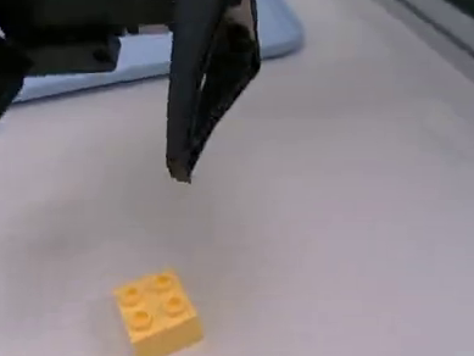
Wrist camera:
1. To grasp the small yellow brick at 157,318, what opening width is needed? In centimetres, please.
3.2 centimetres
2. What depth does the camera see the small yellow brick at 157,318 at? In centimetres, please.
21.7 centimetres
